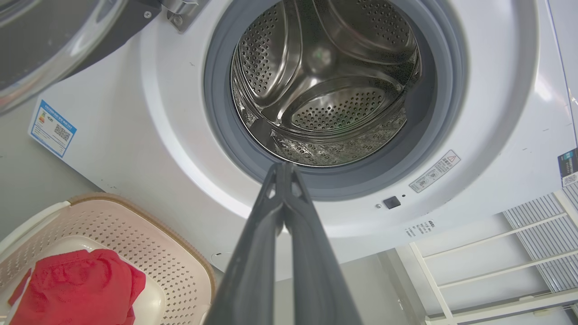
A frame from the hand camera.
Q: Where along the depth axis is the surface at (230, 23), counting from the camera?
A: I'd say 267 millimeters.
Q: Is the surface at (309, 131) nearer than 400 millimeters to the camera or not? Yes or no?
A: No.
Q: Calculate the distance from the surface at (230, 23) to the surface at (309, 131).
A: Roughly 529 millimeters in a straight line.
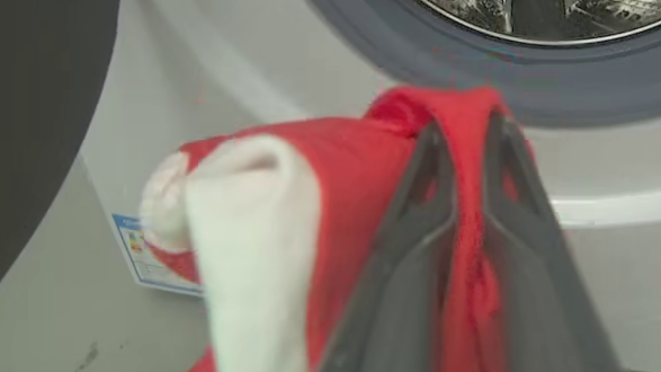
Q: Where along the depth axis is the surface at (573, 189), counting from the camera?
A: I'd say 388 millimeters.
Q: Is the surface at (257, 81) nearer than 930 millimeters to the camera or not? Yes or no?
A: Yes.
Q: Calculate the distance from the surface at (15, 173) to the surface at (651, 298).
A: Roughly 441 millimeters in a straight line.
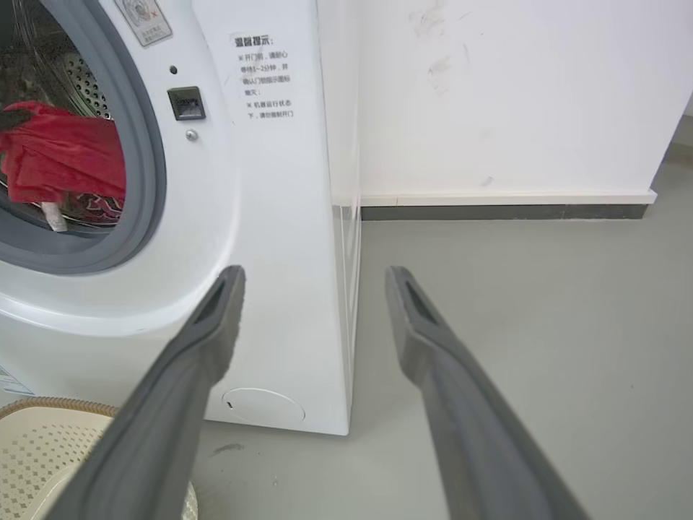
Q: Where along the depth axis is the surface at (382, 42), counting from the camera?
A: I'd say 717 millimeters.
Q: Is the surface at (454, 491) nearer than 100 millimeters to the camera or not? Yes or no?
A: Yes.
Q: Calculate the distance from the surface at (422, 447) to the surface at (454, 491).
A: Roughly 515 millimeters in a straight line.
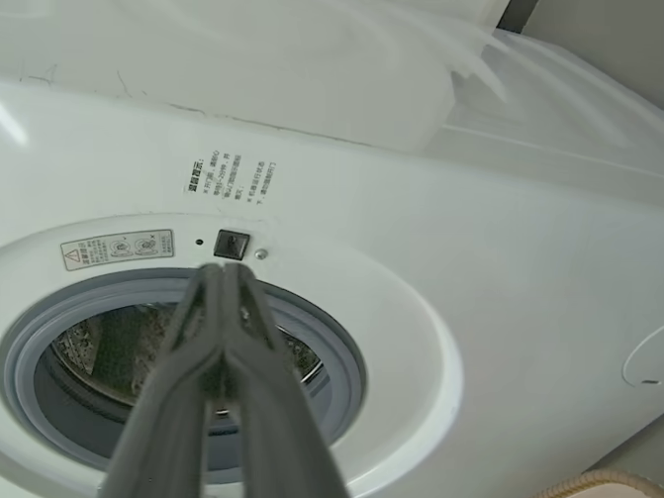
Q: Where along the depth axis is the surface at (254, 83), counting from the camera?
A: I'd say 307 millimeters.
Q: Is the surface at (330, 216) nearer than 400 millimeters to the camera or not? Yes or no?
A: Yes.
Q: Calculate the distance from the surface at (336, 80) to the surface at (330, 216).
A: Roughly 112 millimeters in a straight line.
